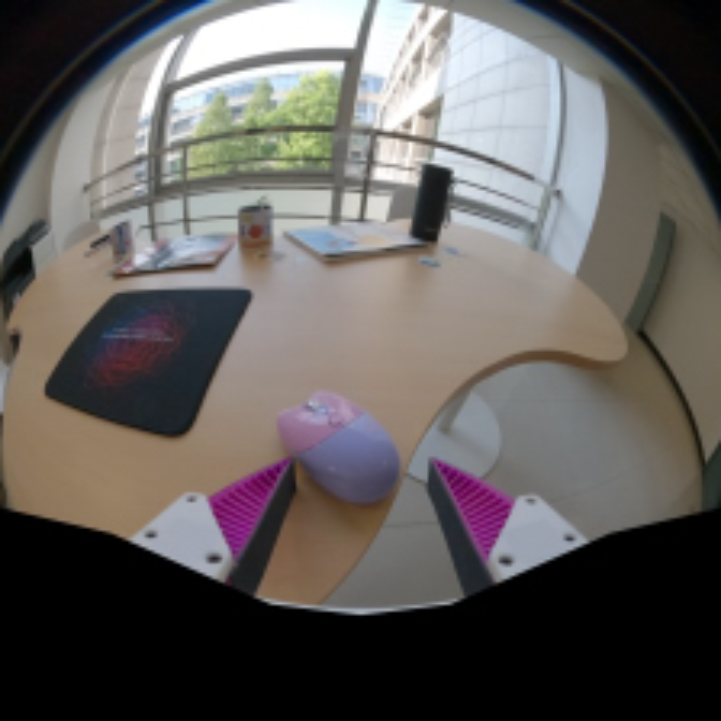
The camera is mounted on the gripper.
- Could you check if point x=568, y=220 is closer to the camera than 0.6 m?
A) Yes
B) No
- B)
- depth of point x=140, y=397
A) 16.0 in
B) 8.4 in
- B)
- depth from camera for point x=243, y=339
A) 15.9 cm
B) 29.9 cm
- B)
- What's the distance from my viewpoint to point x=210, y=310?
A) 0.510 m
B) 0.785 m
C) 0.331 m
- C)
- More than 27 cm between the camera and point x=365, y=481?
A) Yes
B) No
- B)
